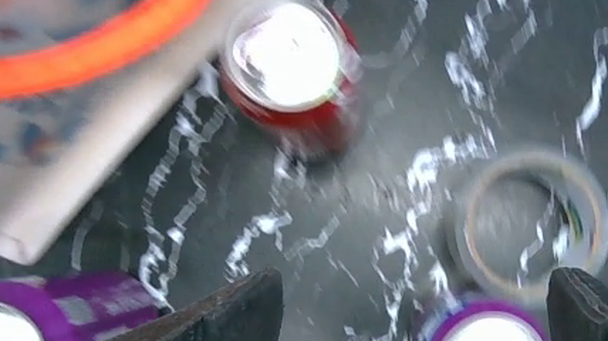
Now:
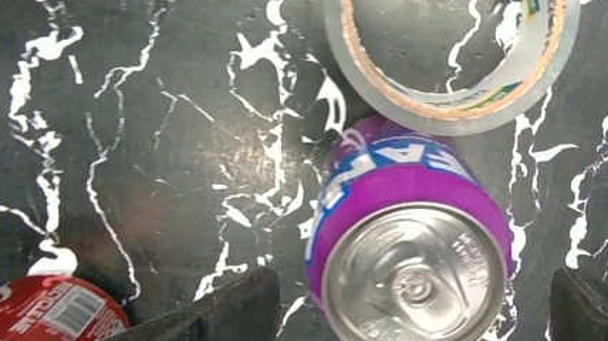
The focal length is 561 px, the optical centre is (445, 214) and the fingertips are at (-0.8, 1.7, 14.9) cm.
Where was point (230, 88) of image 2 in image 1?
[373, 263]
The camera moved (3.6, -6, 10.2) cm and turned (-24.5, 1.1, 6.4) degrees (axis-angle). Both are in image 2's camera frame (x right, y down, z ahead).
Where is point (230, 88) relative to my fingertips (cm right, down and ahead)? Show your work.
In image 1: (373, 263)
Lens distortion: small
With the camera's turn undone = (373, 263) rotated by (24.5, -1.1, -6.4) degrees = (350, 25)
Disparity in x = 350 − 230 = 120 px
Pixels from centre = 350 − 445 = -95 px
Depth = (focal length × move right − pixels from centre × move ahead) ÷ disparity = (561 × 3.6 − (-95) × 10.2) ÷ 120 = (2019.6 − (-969)) ÷ 120 = 2988.6 ÷ 120 = 24.9 cm
Right of the camera = (x − centre x) × depth ÷ focal length = (230 − 445) × 24.9 ÷ 561 = -9.5 cm
Down from the camera = (y − centre y) × depth ÷ focal length = (88 − 214) × 24.9 ÷ 561 = -5.6 cm
From the fingertips = (right, down, depth) − fingertips = (-9.5, -5.6, 24.9) − (-0.8, 1.7, 14.9) = (-8.7, -7.3, 10.0) cm
Would the fingertips close on that exact spot? no
